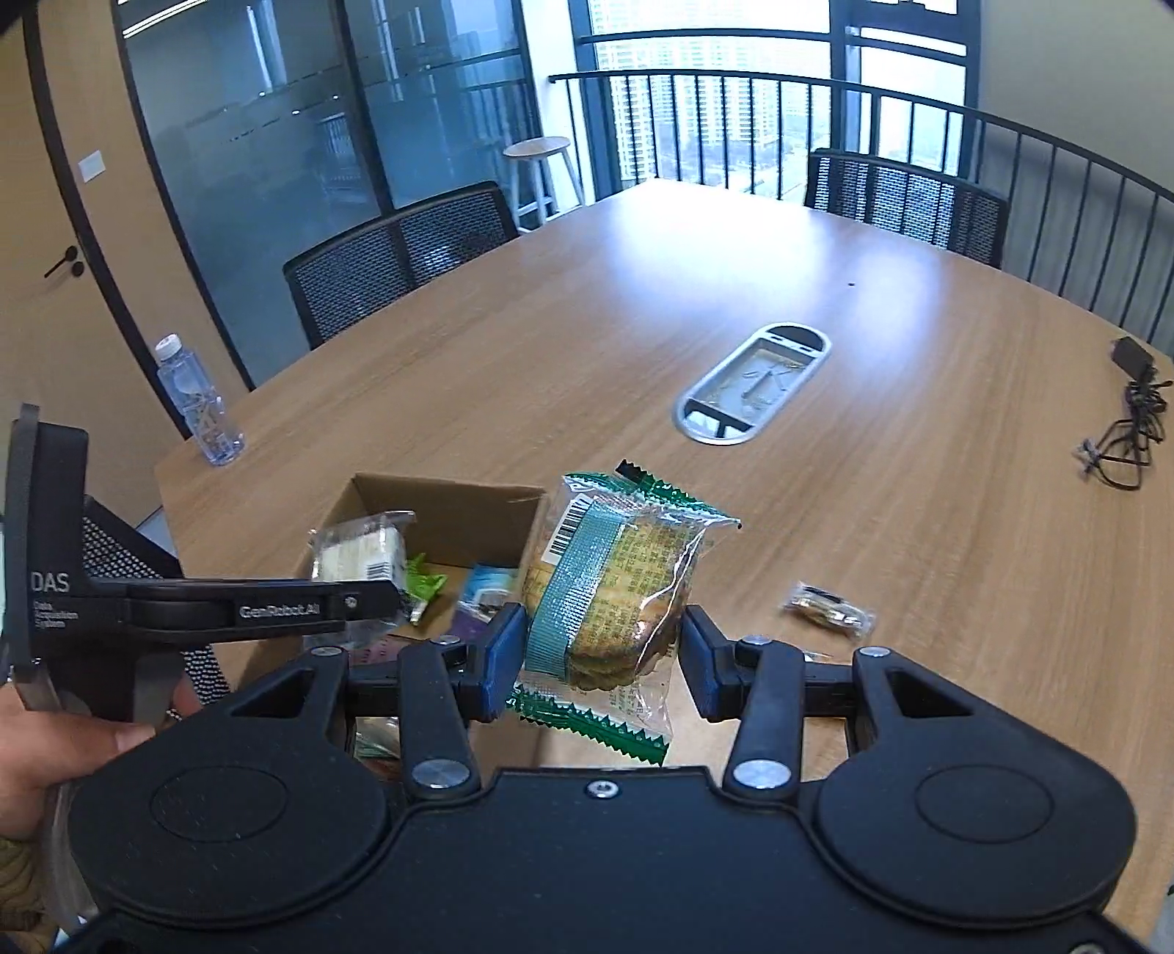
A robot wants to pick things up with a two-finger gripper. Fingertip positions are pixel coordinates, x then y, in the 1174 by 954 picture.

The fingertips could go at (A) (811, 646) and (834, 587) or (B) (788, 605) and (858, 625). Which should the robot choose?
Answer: A

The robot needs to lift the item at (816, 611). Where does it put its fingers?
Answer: [[814, 652], [841, 586]]

